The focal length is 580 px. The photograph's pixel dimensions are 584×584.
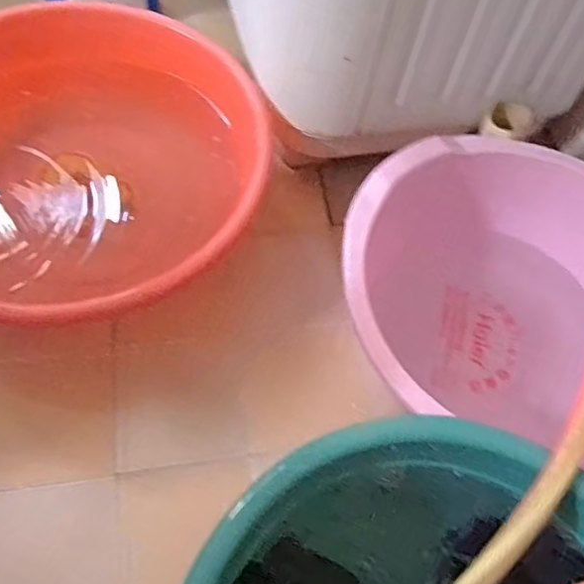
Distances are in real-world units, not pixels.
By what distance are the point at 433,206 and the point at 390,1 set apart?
0.798 feet

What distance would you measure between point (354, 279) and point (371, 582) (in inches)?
10.96

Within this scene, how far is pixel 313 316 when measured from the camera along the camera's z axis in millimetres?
709

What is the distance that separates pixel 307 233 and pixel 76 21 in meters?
0.415

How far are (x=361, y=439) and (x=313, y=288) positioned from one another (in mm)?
247

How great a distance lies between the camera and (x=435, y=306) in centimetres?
75.4

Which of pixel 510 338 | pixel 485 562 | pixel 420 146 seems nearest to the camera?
pixel 485 562

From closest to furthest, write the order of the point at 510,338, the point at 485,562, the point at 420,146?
the point at 485,562
the point at 420,146
the point at 510,338

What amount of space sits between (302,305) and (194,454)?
0.712ft

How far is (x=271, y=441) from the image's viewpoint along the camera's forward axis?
2.239 ft

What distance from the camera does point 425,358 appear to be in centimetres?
72.8

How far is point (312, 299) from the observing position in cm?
71.2

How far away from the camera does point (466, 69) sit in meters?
0.676

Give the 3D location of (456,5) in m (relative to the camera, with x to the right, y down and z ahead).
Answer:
(0.171, -0.297, 0.600)

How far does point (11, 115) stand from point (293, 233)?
0.421 m

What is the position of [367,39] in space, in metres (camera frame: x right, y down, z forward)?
(0.080, -0.267, 0.610)

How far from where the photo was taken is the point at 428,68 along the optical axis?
2.186 feet

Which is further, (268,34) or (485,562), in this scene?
(268,34)

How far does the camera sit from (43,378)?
700mm

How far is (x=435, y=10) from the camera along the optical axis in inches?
23.58

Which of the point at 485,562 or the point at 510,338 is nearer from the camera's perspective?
the point at 485,562

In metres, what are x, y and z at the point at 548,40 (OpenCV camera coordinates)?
(0.292, -0.287, 0.660)
